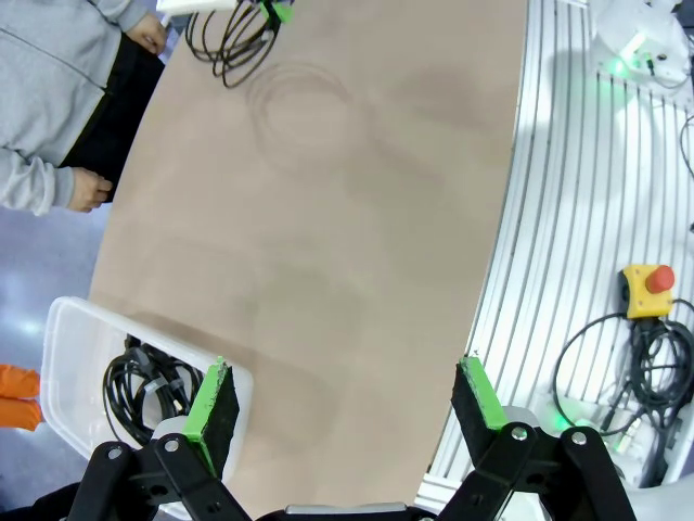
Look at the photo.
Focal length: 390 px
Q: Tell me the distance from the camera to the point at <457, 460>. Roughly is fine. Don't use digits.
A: five hundred sixty-three millimetres
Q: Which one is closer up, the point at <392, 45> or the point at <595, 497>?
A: the point at <595, 497>
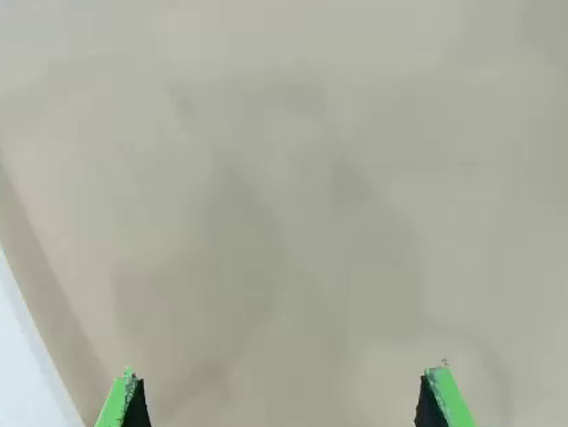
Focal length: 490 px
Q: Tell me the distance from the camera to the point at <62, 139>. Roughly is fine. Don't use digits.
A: two hundred seventy-seven millimetres
